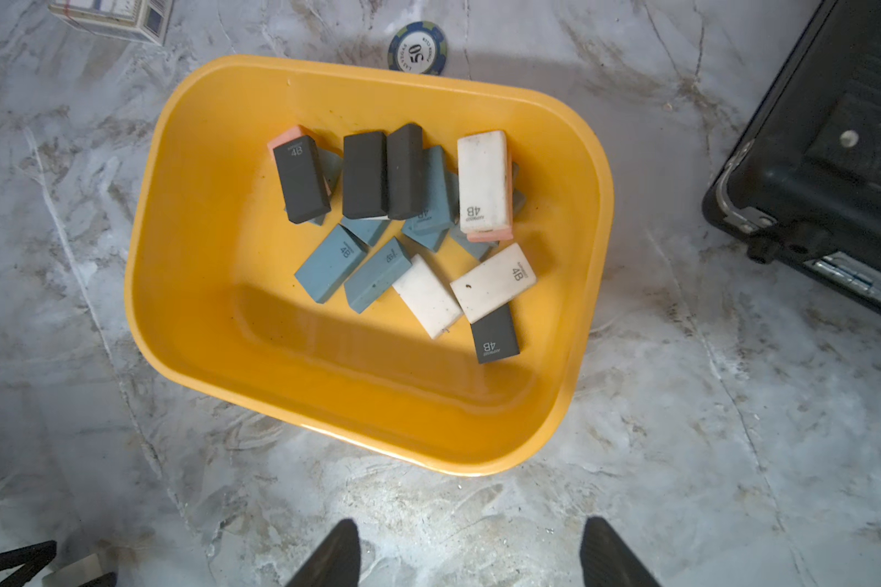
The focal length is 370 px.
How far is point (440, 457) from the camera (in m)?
0.168
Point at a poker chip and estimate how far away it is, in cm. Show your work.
Position in the image: (419, 42)
Endpoints: (390, 44), (447, 49)
Size in pixels = sqrt((447 - 390)**2 + (49 - 44)**2) = 57 px
Real size ~ 3.9 cm
Distance from the camera = focal length * real size / size in pixels = 370 * 3.9 / 57 = 25.3 cm
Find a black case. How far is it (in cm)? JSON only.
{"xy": [859, 188], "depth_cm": 14.2}
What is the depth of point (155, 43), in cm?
28.3
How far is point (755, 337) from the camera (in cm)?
20.2
